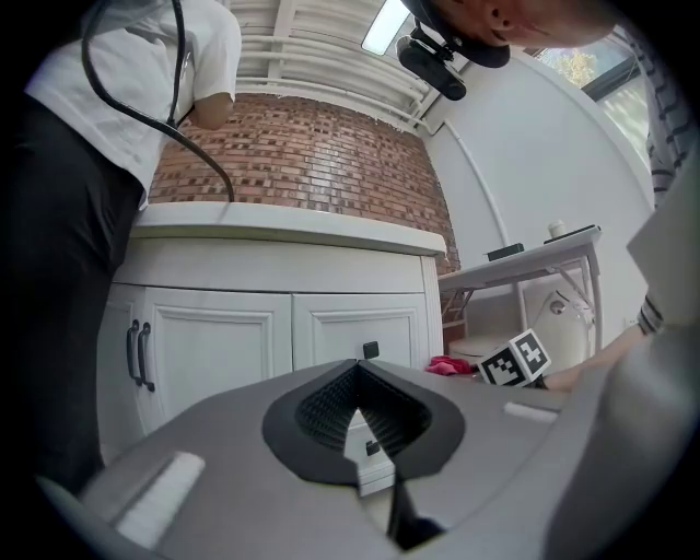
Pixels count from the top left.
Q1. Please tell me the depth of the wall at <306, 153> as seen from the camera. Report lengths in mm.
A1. 898 millimeters, roughly.

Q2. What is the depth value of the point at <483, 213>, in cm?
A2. It's about 96.6 centimeters away.

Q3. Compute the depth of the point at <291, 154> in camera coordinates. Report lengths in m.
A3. About 0.859 meters from the camera.

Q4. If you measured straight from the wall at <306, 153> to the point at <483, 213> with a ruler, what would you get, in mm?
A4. The distance is about 1295 millimeters.

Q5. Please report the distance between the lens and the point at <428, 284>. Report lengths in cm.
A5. 38.1 centimeters from the camera.

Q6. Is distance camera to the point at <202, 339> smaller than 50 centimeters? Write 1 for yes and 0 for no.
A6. 1

